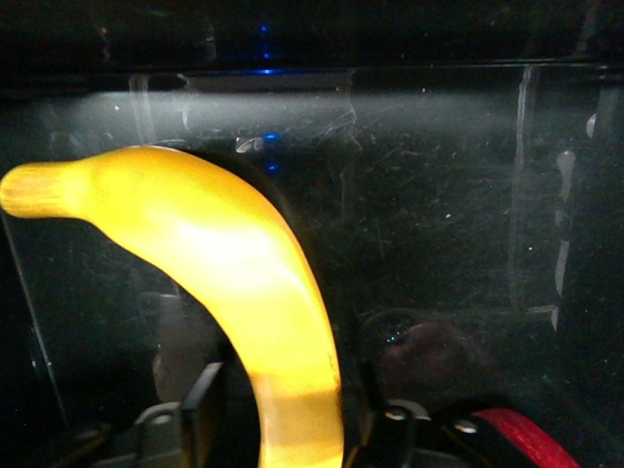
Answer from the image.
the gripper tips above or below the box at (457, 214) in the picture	Below
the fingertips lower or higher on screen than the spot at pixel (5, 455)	Higher
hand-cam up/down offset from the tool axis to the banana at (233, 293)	0.049m up
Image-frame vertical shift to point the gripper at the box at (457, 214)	Up
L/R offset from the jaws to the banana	0.015m to the left
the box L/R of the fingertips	Right
